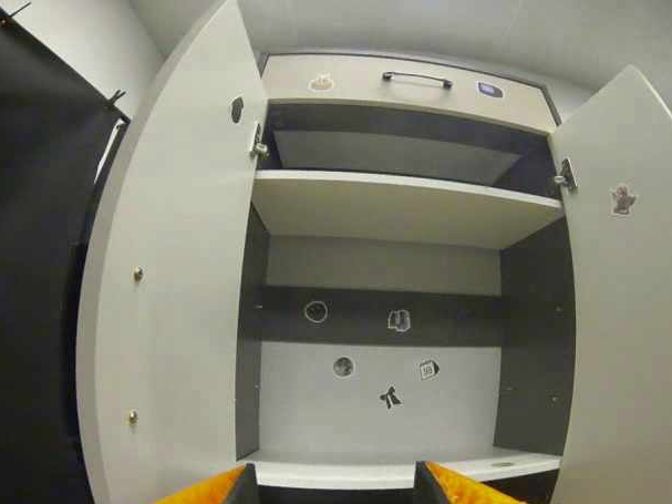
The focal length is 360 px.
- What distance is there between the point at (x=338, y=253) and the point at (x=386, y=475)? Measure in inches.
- Estimated: 19.0 inches.
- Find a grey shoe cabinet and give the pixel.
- (x=406, y=84)
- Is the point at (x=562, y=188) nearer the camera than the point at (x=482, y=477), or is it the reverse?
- It looks like the point at (x=482, y=477) is nearer.
